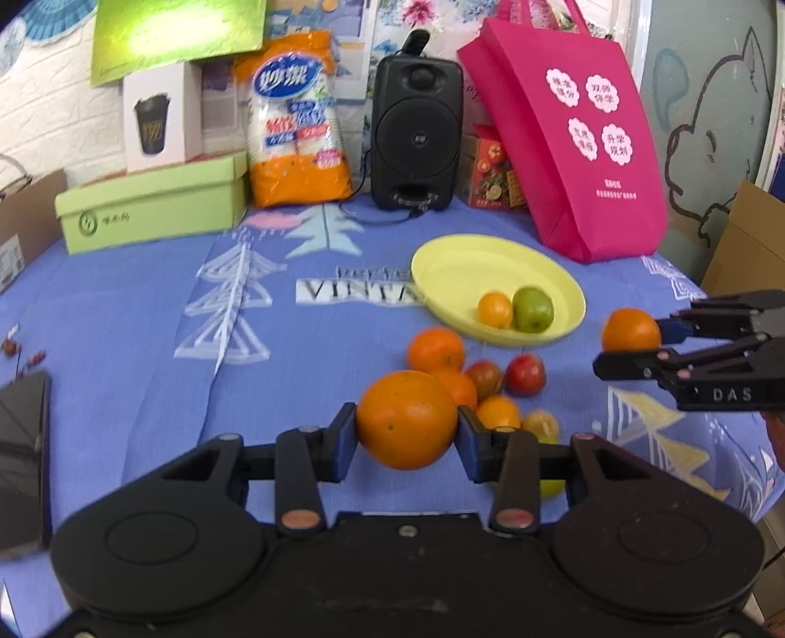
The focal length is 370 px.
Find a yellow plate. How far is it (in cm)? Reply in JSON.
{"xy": [454, 269], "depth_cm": 39.7}
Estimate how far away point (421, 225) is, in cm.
48.3
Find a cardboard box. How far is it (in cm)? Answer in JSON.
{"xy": [486, 182], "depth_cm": 52.9}
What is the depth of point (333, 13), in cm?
40.7
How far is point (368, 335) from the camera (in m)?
0.296
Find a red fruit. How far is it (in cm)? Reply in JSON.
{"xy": [524, 377], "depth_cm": 24.8}
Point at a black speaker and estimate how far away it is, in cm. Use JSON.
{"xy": [418, 93], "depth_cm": 42.2}
